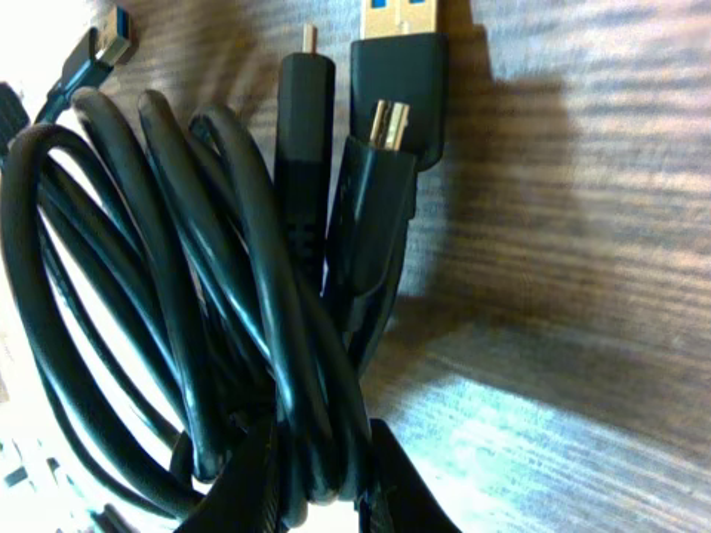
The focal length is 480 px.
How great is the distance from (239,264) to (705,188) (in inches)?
2.62

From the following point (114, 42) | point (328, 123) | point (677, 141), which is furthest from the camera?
point (114, 42)

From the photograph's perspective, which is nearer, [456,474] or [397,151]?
[397,151]

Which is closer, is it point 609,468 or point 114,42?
point 609,468

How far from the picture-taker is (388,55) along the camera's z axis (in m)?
0.08

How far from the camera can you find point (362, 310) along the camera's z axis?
0.288ft

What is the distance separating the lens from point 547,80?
7.1 cm

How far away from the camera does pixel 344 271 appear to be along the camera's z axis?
0.272 ft

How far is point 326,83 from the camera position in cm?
8.4

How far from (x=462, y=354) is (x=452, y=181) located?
0.04m

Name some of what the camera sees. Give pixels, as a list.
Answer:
- coiled black cables [228,298]

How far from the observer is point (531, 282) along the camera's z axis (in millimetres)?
84

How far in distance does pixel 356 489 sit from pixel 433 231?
0.05 meters

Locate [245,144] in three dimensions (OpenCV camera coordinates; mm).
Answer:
(-19, -21, 81)

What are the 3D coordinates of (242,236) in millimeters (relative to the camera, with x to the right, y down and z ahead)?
(-20, -5, 82)

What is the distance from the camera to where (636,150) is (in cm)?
6.7

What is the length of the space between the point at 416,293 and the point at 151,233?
0.174 feet

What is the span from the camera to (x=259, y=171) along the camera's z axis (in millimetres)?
79
